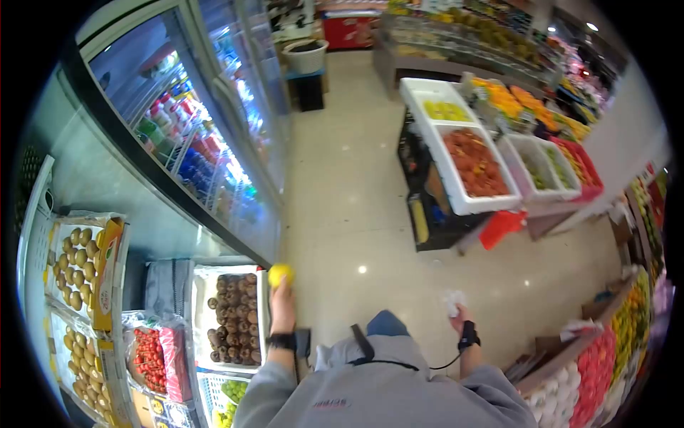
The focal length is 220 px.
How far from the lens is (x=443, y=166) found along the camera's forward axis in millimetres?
915

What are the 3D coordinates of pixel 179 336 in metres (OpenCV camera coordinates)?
(-0.596, 0.376, 0.539)

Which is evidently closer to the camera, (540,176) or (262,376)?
(262,376)

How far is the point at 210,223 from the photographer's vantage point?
0.628m

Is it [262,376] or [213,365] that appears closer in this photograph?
[262,376]

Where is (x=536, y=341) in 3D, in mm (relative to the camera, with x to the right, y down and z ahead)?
(1593, 930, 1125)

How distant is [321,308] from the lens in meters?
1.401

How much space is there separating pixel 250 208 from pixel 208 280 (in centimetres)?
53.8

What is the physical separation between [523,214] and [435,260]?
755 millimetres

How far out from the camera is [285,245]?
58.41 inches

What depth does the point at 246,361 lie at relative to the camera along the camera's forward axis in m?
0.734

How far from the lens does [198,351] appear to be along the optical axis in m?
0.661

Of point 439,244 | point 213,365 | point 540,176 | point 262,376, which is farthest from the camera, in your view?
point 439,244

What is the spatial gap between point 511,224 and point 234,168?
4.916 ft

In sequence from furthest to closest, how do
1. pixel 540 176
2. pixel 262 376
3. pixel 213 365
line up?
pixel 540 176
pixel 213 365
pixel 262 376

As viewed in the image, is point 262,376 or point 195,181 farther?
point 195,181

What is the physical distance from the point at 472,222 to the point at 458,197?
0.377 meters

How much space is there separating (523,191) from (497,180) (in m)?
0.147

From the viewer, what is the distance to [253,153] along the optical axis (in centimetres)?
100.6

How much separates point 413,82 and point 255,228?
1389 millimetres

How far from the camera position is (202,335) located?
0.744 meters

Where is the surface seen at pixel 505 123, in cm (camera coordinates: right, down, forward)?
(78.5, -52.9, 77.3)

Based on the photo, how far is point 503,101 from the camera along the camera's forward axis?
0.937m
